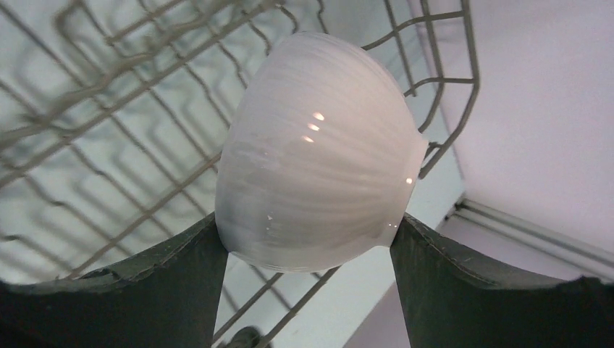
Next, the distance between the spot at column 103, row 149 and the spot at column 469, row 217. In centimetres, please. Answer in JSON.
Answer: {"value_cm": 53.6}
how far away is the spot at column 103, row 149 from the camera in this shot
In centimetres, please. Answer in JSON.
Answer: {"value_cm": 20.1}
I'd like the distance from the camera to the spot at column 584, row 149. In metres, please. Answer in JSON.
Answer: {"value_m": 0.306}
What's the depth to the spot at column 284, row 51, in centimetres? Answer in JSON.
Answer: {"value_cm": 11.0}
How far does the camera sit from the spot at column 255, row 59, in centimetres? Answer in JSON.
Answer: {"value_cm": 24.2}
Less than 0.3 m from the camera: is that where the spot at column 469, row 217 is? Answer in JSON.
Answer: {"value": false}
